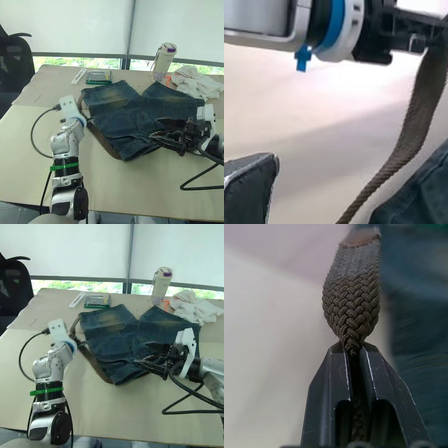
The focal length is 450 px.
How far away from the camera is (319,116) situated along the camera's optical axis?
40.9 cm

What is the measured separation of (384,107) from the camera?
40.7 centimetres

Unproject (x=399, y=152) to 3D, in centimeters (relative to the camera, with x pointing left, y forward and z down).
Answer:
(-5.0, 35.0, 3.2)

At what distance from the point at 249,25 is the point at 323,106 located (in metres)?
0.159

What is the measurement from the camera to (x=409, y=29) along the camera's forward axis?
32.4 cm

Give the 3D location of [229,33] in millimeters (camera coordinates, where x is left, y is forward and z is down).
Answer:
(62, 279, -46)

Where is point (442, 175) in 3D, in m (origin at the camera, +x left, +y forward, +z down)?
(-0.076, 0.312, 0.045)

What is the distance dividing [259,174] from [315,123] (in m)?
0.306

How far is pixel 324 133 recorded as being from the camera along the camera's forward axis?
0.385m

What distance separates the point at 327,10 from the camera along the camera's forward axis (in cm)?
29.4

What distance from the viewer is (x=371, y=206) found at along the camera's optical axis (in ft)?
1.013

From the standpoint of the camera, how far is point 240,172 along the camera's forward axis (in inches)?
3.40

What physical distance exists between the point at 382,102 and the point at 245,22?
0.175 meters

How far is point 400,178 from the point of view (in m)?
0.327

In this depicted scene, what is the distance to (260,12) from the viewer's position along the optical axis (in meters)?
0.277
